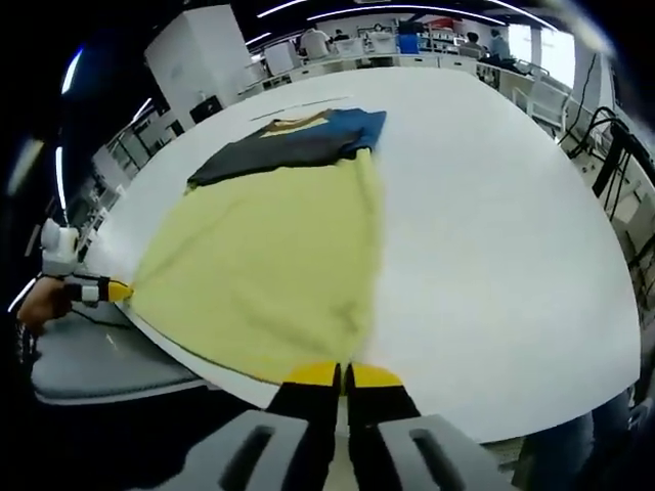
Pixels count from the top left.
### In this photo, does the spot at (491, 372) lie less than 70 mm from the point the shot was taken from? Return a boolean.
False

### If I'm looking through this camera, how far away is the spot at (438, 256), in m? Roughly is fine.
About 0.14 m.

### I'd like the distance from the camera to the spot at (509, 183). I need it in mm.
About 162 mm.

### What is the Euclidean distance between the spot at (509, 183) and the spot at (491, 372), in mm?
About 186 mm.

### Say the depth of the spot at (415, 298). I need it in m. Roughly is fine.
About 0.13 m.

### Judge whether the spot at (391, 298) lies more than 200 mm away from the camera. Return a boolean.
False

